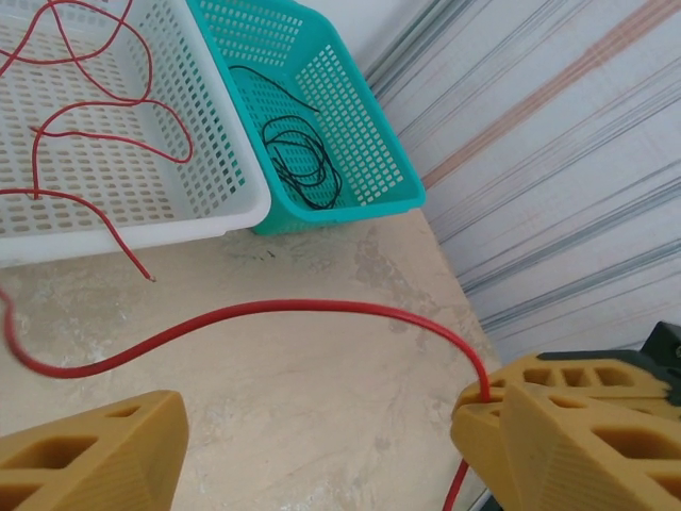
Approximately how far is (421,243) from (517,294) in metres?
0.198

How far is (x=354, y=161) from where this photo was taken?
2.082ft

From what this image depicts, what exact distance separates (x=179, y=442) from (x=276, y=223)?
0.367 metres

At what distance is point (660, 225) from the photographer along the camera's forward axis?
1.924 feet

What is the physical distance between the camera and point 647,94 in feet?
1.896

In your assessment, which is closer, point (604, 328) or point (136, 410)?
point (136, 410)

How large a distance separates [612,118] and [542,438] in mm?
691

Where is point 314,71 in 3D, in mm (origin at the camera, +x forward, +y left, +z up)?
(663, 35, 290)

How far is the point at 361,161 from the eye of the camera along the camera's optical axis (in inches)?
24.71

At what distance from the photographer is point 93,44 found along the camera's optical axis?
469 millimetres

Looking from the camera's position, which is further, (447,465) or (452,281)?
(452,281)

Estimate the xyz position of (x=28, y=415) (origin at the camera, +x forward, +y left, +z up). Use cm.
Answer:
(29.3, 22.0, -11.6)

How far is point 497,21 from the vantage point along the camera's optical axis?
70.0cm

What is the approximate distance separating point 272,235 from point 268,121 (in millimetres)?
188

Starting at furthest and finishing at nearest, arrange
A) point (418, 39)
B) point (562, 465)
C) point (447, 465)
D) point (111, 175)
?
1. point (418, 39)
2. point (447, 465)
3. point (111, 175)
4. point (562, 465)

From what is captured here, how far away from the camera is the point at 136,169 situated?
430 mm

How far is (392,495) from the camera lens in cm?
45.0
